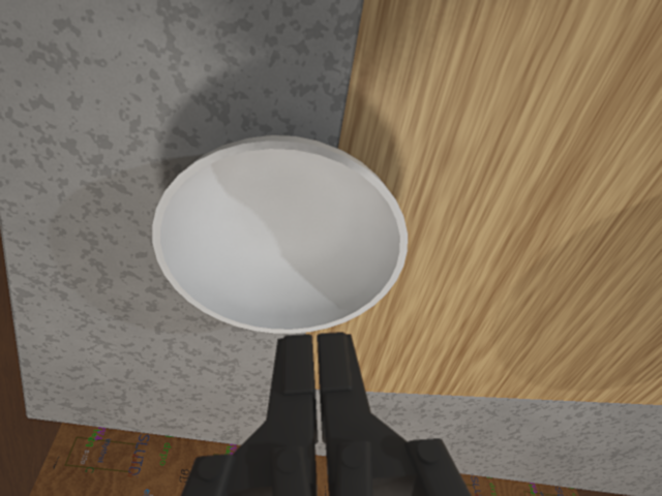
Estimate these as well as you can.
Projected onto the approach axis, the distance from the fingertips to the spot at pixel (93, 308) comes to 10.6 centimeters.
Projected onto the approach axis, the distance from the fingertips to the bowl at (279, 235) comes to 9.6 centimeters.
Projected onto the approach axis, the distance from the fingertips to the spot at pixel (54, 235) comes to 10.5 centimeters.
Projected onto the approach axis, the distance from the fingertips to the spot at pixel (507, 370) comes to 9.9 centimeters.
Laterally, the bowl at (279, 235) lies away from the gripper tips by 1.4 centimeters left.
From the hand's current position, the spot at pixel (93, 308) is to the left.
